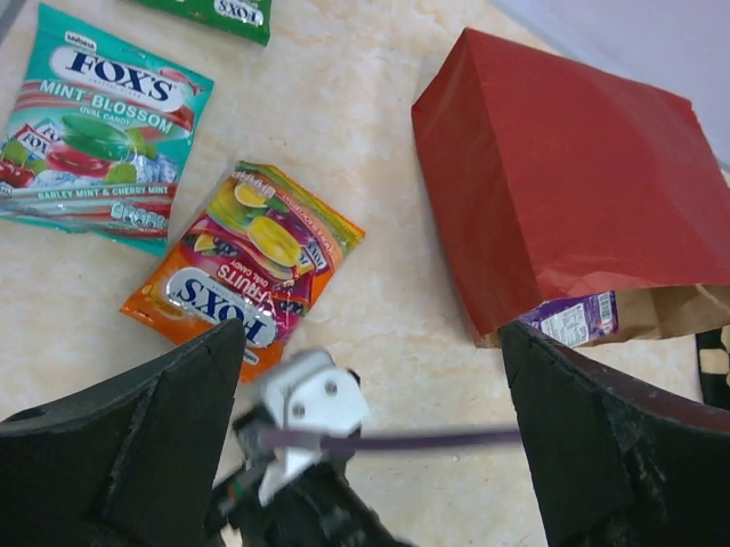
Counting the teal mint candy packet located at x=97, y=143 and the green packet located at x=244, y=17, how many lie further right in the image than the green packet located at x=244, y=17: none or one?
none
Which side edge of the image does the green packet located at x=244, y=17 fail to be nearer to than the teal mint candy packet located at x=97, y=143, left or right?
left
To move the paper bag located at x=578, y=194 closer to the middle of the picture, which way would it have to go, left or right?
left
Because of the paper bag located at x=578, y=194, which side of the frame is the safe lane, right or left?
left
